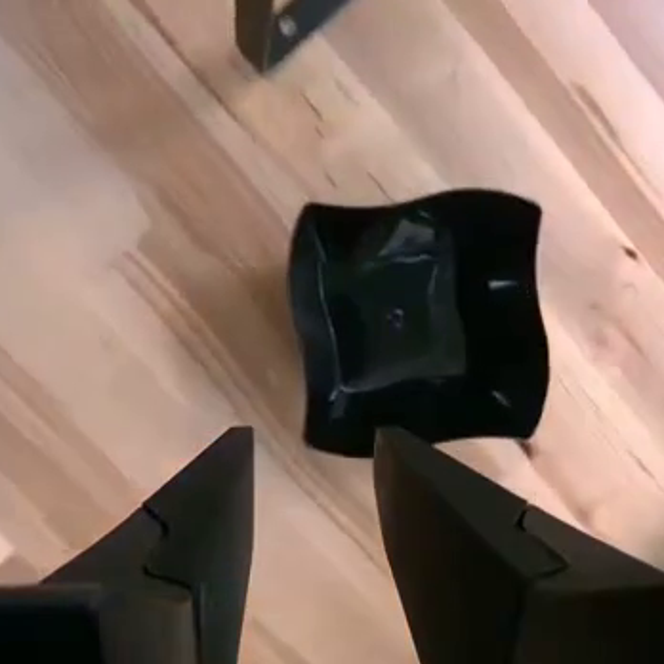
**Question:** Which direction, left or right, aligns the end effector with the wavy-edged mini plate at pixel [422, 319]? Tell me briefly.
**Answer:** Right, judging by the image.

